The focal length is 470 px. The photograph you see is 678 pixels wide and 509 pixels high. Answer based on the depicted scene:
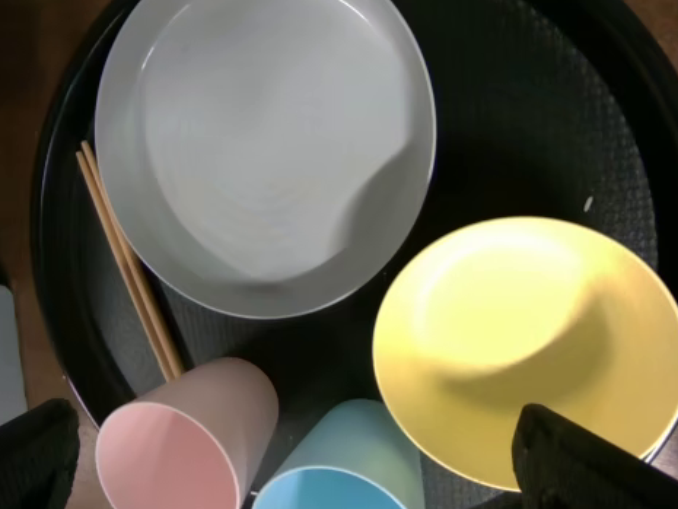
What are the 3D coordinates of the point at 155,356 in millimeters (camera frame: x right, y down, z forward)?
(-120, 67, 300)

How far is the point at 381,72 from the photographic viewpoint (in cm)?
23.3

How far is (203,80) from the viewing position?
0.837ft

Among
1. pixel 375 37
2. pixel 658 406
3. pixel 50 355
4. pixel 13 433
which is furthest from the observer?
pixel 50 355

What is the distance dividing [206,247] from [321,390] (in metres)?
0.108

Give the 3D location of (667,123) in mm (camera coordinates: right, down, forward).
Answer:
(138, -56, 213)

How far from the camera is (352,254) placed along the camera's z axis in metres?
0.251

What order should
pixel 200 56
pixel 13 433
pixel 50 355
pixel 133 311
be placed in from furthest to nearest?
1. pixel 50 355
2. pixel 133 311
3. pixel 200 56
4. pixel 13 433

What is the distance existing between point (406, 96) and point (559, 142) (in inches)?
2.88

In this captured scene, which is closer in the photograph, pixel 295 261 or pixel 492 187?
pixel 492 187

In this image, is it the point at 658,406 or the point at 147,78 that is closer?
the point at 658,406

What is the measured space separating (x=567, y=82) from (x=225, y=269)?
0.644ft

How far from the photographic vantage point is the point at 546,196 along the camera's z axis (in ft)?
0.763

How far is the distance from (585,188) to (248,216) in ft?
0.552

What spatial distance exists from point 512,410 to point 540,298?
5.8 centimetres

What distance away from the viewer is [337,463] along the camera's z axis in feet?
0.643

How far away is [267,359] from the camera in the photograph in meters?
0.282

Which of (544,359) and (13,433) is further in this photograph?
(544,359)

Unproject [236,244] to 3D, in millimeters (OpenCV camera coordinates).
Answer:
(-59, -6, 269)

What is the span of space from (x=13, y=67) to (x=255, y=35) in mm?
175

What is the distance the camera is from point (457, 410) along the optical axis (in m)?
0.244

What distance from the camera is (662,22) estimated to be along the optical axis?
0.214 m

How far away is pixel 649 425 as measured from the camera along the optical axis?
201mm
